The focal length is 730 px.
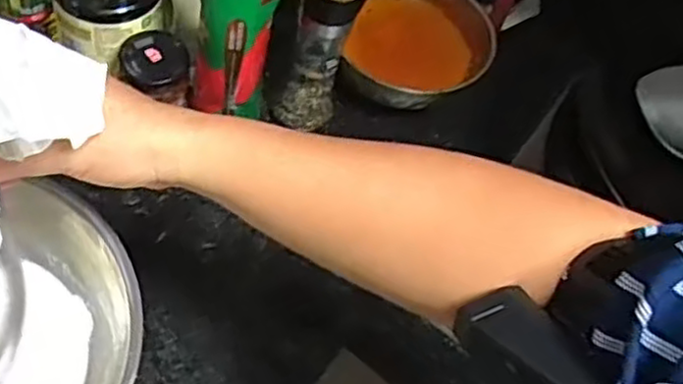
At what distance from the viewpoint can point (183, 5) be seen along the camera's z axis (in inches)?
25.91

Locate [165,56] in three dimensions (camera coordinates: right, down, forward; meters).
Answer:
(-0.165, -0.126, 0.660)

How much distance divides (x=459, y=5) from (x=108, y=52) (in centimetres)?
37.6

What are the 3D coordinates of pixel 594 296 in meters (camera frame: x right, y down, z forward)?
(0.103, 0.044, 0.337)

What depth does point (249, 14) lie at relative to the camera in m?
0.57

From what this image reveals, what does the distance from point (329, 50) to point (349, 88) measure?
7.7 centimetres

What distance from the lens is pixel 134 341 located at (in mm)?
484

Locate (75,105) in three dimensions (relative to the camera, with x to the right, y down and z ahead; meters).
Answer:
(-0.127, -0.041, 0.331)

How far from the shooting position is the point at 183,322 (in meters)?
0.62

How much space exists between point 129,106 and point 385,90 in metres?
0.40

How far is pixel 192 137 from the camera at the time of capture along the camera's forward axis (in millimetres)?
367

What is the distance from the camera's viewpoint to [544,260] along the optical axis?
0.35 meters

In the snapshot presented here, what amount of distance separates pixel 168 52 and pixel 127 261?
0.757ft

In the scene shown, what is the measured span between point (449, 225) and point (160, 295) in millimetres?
339

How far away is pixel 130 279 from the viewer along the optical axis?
20.08 inches

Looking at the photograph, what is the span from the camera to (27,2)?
2.133ft

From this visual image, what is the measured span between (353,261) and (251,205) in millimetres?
60

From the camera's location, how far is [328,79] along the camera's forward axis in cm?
71.7
